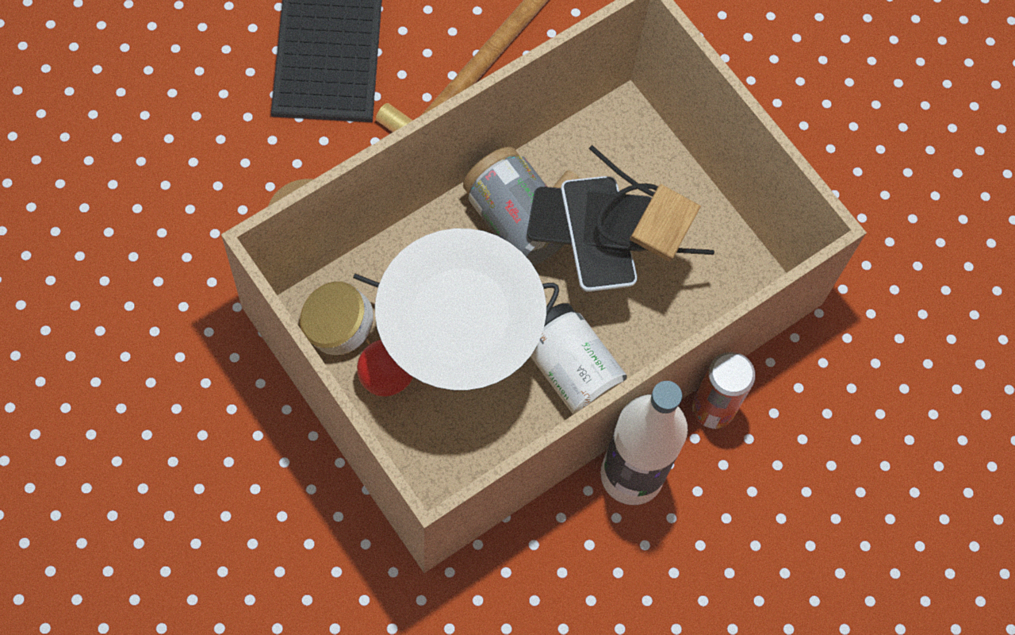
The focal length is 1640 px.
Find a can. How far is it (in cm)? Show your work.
Pixel: (336, 317)
Edges: (308, 296), (364, 339)
Size in the image = √((364 - 308)² + (339 - 296)²) = 71 px
Physical size ≈ 8.9 cm
Distance from the camera = focal length × physical size / size in the image = 1640 × 8.9 / 71 = 205.6 cm
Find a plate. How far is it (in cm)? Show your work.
Pixel: (460, 309)
Edges: (375, 309), (545, 309)
Size in the image = 545 - 375 = 170 px
Physical size ≈ 19.2 cm
Distance from the camera = focal length × physical size / size in the image = 1640 × 19.2 / 170 = 185.2 cm
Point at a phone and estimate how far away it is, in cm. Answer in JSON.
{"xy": [614, 218], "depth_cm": 195.4}
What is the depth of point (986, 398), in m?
2.018
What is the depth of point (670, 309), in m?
2.037
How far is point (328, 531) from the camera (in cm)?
191.9
